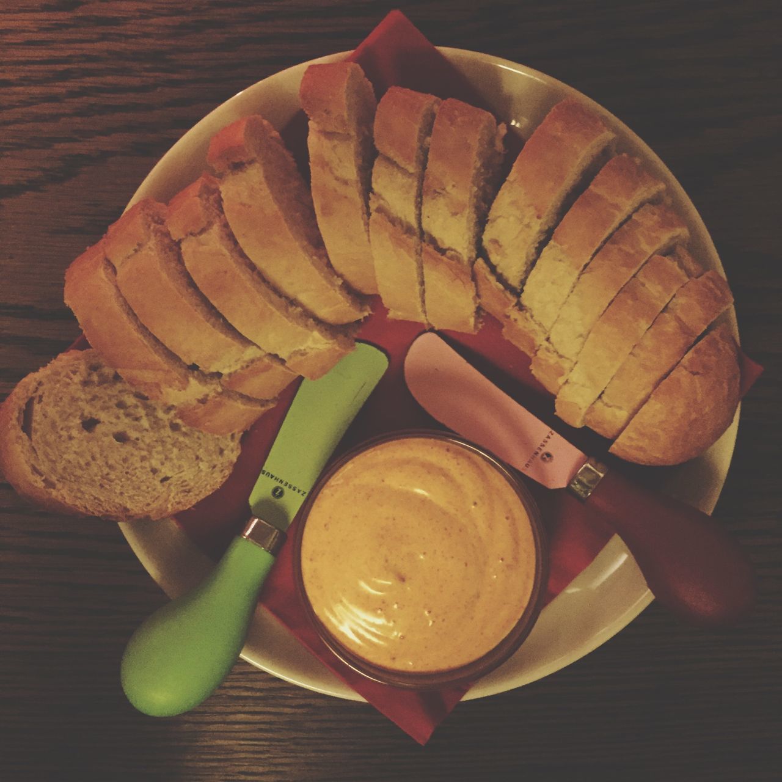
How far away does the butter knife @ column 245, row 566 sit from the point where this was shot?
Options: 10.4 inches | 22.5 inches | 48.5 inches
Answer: 10.4 inches
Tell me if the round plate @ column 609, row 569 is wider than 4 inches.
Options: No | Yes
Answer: Yes
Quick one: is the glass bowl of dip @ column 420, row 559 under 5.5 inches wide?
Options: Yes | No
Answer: Yes
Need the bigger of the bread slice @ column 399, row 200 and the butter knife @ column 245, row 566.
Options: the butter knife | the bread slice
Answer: the butter knife
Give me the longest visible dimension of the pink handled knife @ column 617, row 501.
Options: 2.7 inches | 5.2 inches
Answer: 5.2 inches
